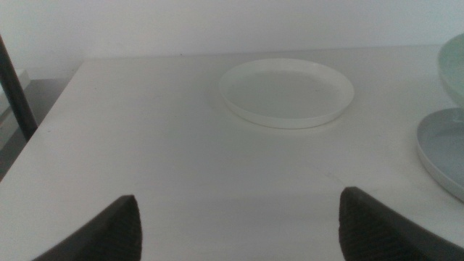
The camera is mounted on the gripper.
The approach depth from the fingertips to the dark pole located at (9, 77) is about 27.1 centimetres.
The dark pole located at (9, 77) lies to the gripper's left.
